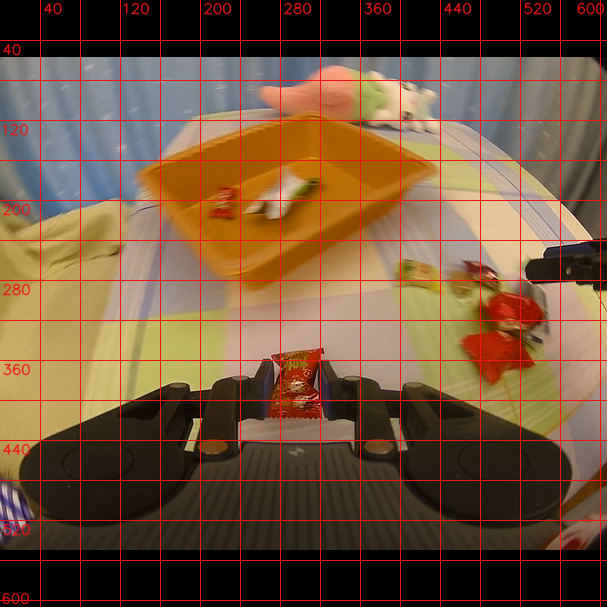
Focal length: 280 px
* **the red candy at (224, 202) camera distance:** 29.5 centimeters
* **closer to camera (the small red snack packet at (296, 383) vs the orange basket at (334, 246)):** the small red snack packet
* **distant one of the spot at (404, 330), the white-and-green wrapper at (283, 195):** the white-and-green wrapper at (283, 195)
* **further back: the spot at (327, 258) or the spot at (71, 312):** the spot at (71, 312)
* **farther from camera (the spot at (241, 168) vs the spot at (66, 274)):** the spot at (66, 274)
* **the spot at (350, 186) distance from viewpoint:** 34.3 centimeters
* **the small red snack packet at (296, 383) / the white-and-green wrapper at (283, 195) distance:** 20.8 centimeters
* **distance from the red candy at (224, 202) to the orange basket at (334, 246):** 13.2 centimeters
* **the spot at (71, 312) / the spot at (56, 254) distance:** 26.2 centimeters
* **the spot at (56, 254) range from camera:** 69.5 centimeters
